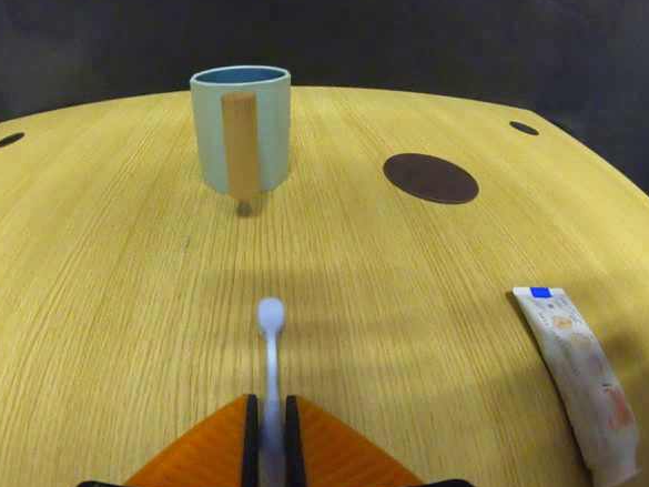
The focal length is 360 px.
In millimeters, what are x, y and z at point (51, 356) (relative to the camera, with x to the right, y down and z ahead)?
(-155, 75, 151)

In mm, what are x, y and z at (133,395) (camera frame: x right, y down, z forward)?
(-94, 89, 146)

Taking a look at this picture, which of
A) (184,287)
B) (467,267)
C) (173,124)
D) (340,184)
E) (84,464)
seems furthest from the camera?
(173,124)

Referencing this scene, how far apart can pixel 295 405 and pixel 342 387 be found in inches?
1.63

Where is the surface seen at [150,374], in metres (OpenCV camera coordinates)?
(-0.089, 0.078, 0.157)

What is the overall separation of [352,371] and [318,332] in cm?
3.2

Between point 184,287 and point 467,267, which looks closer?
point 184,287

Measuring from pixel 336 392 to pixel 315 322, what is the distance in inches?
1.92

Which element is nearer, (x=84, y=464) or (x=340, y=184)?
(x=84, y=464)

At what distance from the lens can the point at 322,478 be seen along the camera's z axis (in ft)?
0.268

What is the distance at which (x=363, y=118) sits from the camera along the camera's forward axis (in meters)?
0.453

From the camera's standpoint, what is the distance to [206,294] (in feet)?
0.672

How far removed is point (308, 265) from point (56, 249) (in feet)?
0.649

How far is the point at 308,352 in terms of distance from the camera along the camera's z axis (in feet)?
0.595

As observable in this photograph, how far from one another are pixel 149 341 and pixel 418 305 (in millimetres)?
162

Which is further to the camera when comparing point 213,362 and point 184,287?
point 184,287

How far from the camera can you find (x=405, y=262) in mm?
243

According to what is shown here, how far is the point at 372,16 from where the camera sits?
45.9 cm

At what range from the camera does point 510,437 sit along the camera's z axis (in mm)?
145

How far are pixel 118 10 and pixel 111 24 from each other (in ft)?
0.104

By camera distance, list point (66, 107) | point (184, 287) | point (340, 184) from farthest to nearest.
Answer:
point (66, 107)
point (340, 184)
point (184, 287)

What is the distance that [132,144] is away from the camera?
36.3 cm

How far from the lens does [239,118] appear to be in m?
0.209
